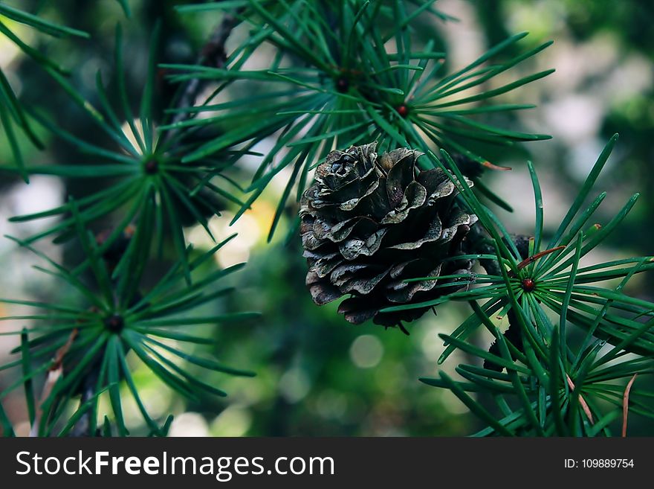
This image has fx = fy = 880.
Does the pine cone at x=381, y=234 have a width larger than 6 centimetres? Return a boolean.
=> false
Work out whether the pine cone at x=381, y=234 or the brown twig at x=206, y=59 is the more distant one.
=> the brown twig
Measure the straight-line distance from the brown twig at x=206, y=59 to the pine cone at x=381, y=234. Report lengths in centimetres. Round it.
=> 6 centimetres
